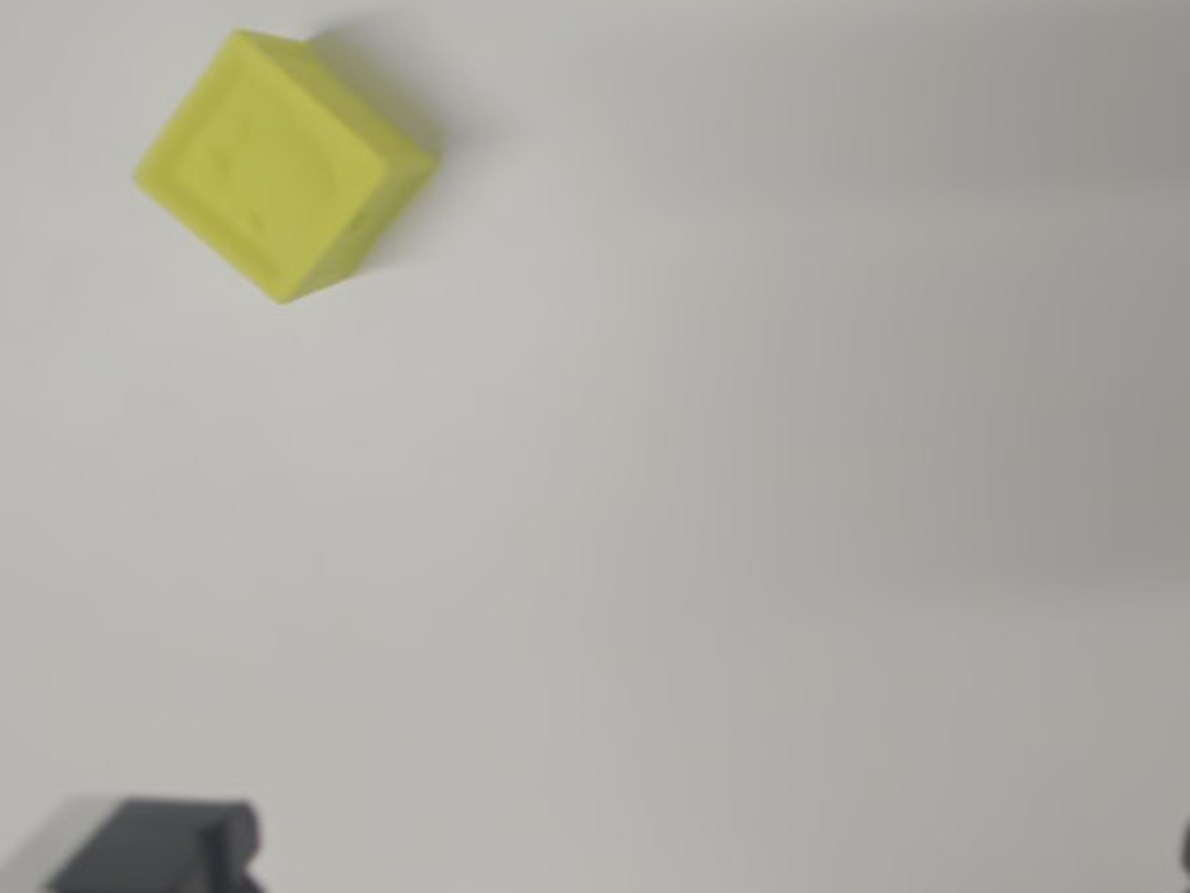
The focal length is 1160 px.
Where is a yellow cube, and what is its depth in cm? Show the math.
Position in the image: (284, 164)
Edges: (215, 247), (347, 87)
Apparent size = √((347 − 215)² + (247 − 87)²) = 207 px
Physical size ≈ 6.2 cm
Distance from the camera = focal length × physical size / apparent size = 1160 × 6.2 / 207 = 34.7 cm
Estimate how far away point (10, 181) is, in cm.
39.1
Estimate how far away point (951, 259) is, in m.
0.382
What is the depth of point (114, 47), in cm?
37.6
